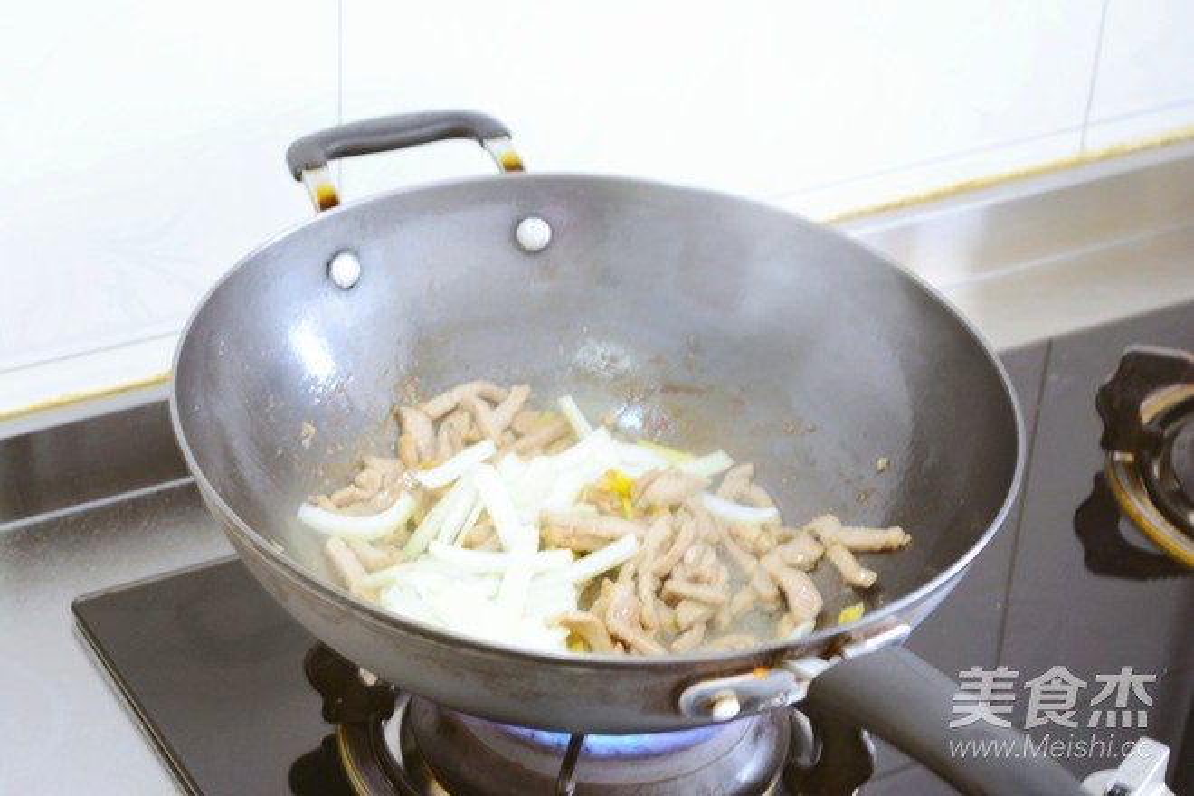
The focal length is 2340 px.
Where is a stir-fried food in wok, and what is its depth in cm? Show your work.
Pixel: (576, 534)
Opposite edges: (315, 496), (874, 578)
Size in the image = √((874 − 315)² + (578 − 496)²) = 565 px
True size ≈ 23.5 cm
Distance from the camera = focal length × true size / size in the image = 2340 × 23.5 / 565 = 97.3 cm
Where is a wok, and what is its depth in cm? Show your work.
Pixel: (641, 351)
Opposite edges: (199, 308), (995, 525)
Size in the image = √((995 − 199)² + (525 − 308)²) = 825 px
True size ≈ 35.2 cm
Distance from the camera = focal length × true size / size in the image = 2340 × 35.2 / 825 = 99.8 cm
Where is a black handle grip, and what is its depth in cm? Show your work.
Pixel: (389, 136)
Opposite edges: (286, 152), (500, 122)
Size in the image = √((500 − 286)² + (152 − 122)²) = 216 px
True size ≈ 8.8 cm
Distance from the camera = focal length × true size / size in the image = 2340 × 8.8 / 216 = 95.3 cm
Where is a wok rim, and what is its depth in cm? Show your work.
Pixel: (567, 657)
Opposite edges: (169, 404), (1015, 498)
Size in the image = √((1015 − 169)² + (498 − 404)²) = 851 px
True size ≈ 28.9 cm
Distance from the camera = focal length × true size / size in the image = 2340 × 28.9 / 851 = 79.5 cm
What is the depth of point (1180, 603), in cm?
100.7
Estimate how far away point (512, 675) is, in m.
0.778
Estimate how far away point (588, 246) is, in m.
1.039
